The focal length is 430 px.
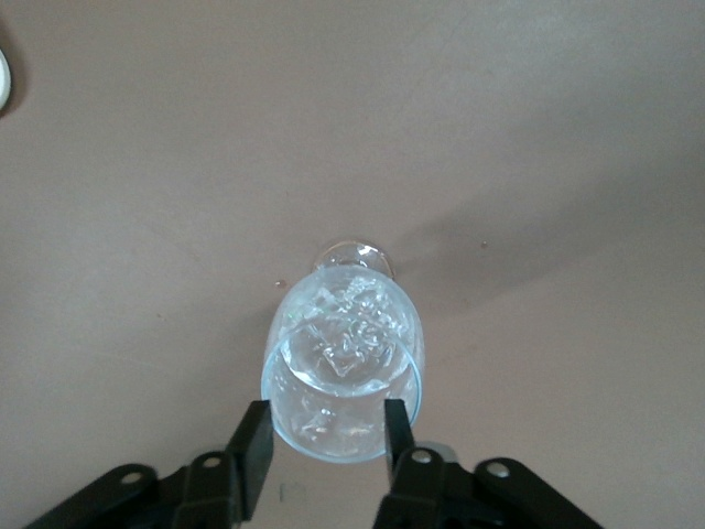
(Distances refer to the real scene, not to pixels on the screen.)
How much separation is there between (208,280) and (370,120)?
188 mm

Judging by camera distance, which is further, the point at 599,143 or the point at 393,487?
the point at 599,143

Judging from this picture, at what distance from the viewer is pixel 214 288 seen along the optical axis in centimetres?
36.4

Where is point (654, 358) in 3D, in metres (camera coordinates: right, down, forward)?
(0.259, 0.080, 0.365)

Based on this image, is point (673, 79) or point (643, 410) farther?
point (643, 410)

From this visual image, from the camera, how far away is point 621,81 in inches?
12.63

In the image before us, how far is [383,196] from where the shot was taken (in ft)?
1.128

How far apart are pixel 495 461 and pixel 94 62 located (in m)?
0.388

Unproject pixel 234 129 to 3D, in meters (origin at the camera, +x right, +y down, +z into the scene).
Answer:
(-0.096, -0.109, 0.337)

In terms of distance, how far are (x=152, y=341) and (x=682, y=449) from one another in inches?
19.11

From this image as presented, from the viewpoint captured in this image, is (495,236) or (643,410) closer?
(495,236)

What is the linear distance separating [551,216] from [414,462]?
286 millimetres

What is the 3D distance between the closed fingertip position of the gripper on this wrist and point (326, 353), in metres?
0.059

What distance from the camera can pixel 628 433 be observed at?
0.380 meters

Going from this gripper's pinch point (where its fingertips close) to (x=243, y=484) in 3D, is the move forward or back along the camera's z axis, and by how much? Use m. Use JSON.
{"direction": "back", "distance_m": 0.042}

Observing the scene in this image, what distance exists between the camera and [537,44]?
1.042 feet

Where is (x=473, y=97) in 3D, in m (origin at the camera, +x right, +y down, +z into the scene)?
(0.091, -0.130, 0.327)

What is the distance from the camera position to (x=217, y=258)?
0.359 meters

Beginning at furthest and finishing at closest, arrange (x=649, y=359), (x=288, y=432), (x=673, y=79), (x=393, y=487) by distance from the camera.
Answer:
(x=649, y=359) > (x=673, y=79) > (x=288, y=432) > (x=393, y=487)

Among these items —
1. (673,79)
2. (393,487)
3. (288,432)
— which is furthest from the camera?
(673,79)

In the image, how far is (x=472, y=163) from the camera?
0.337 m

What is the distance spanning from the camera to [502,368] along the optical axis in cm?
37.0

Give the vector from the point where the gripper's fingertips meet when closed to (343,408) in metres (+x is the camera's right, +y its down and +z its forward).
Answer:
(0.005, 0.006, 0.032)

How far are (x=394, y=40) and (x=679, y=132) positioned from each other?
0.231 meters

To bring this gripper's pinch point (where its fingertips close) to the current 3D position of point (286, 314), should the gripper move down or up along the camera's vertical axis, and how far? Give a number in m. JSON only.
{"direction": "up", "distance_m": 0.034}

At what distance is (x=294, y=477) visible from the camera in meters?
0.399

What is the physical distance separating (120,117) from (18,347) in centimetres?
22.9
